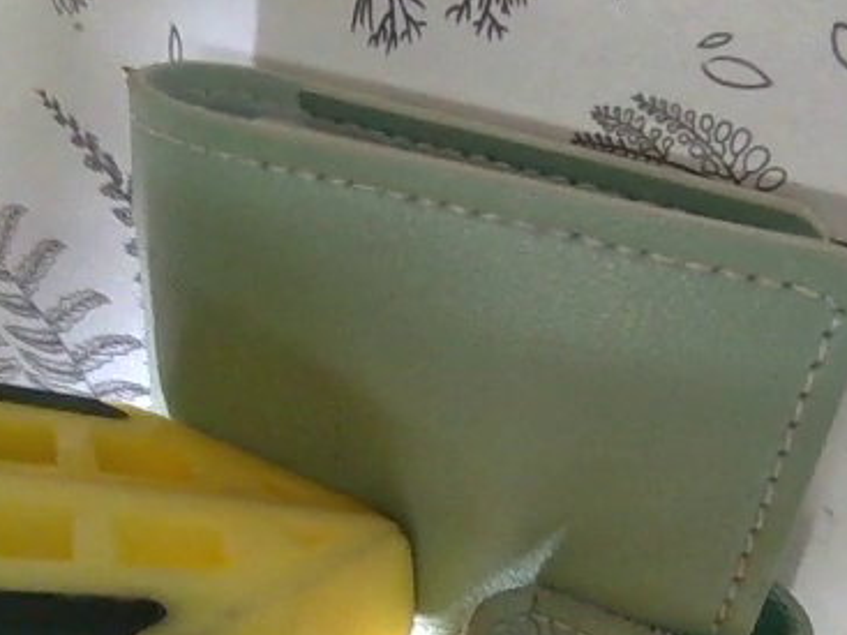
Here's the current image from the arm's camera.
What size is the card holder along its longest edge? Use a full sentence.
Answer:
Based on the photo, the length of the card holder is estimated at 73 millimeters.
the card holder how wide
Use a full sentence.
Answer:
From the image, the width of the card holder is estimated at 48 millimeters.
At what distance from the camera does the card holder appear? Use a full sentence.
Answer:
Looking through the camera, the card holder is about 82 millimeters away.
